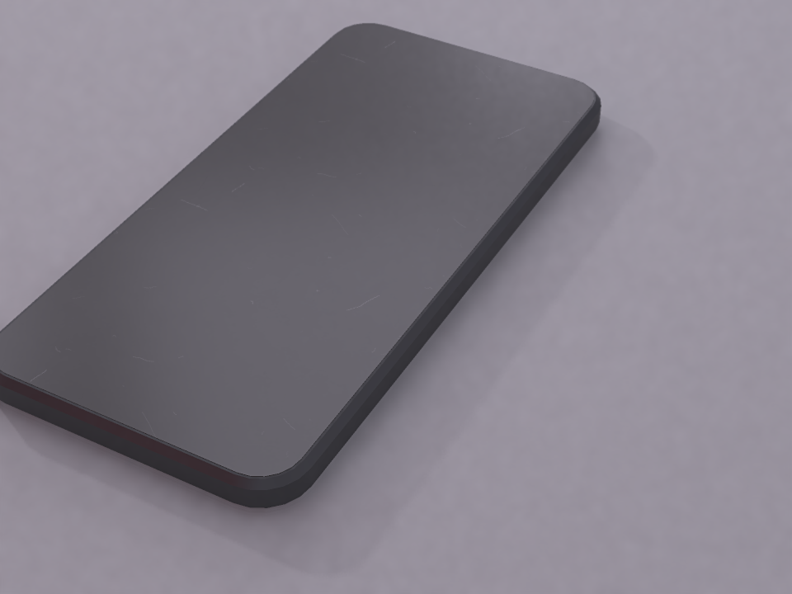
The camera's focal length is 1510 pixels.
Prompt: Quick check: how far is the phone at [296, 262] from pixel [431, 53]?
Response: I'd say 93 millimeters.

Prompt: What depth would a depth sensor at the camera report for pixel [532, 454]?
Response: The depth is 299 millimeters.

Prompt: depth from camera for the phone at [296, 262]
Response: It's roughly 331 millimeters from the lens.

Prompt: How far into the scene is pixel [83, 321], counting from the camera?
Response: That's 317 millimeters.

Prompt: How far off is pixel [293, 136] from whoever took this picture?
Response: 368 millimeters from the camera.

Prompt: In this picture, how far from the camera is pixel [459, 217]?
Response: Close to 344 millimeters.

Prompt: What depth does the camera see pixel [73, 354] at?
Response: Maybe 309 millimeters.

